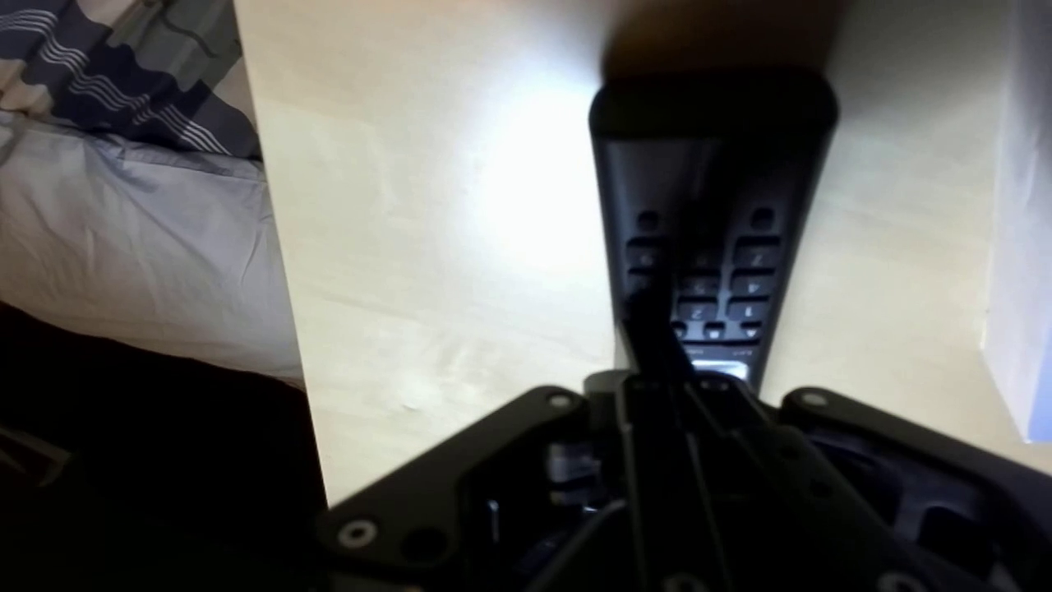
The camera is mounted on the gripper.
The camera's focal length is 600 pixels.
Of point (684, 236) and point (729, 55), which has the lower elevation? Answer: Point (729, 55).
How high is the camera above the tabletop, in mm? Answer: 135 mm.
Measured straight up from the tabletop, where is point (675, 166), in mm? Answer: 26 mm.
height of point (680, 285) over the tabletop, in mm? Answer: 27 mm.
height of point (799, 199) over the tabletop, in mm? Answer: 23 mm.
